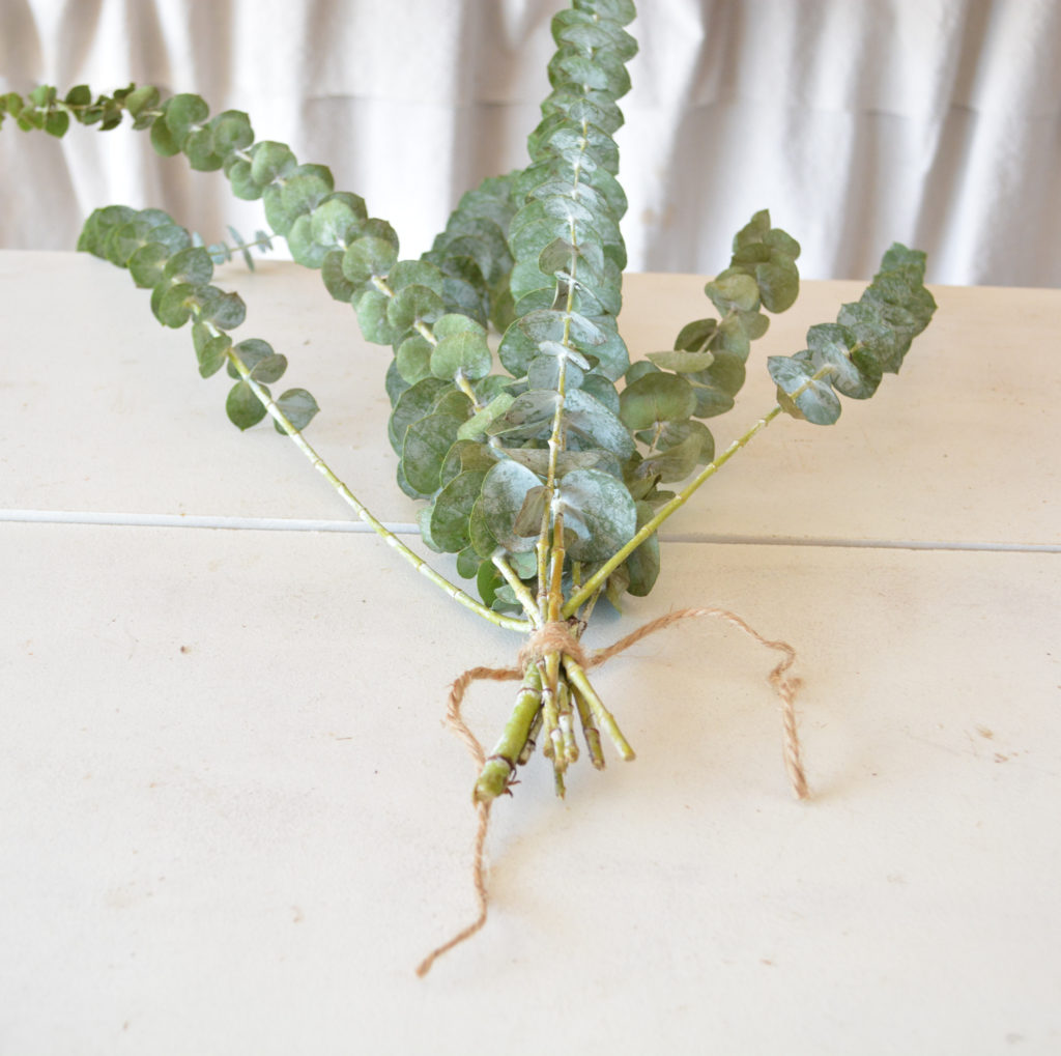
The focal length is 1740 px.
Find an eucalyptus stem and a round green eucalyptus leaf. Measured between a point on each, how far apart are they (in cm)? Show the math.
Eucalyptus stem: at (365, 511), depth ≈ 74.3 cm
Round green eucalyptus leaf: at (643, 558), depth ≈ 69.9 cm
Offset across the image ≈ 11.7 cm
Depth offset = 74.3 - 69.9 = 4.4 cm
Distance = sqrt(offset across the image^2 + depth offset^2) = sqrt(11.7^2 + 4.4^2) = 12.5 cm
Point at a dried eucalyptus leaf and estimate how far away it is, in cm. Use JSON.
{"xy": [597, 514], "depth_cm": 66.5}
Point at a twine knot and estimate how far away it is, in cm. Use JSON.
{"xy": [555, 643], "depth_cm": 62.9}
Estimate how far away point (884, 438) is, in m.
0.864
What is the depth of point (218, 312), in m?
0.848
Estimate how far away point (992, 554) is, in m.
0.755
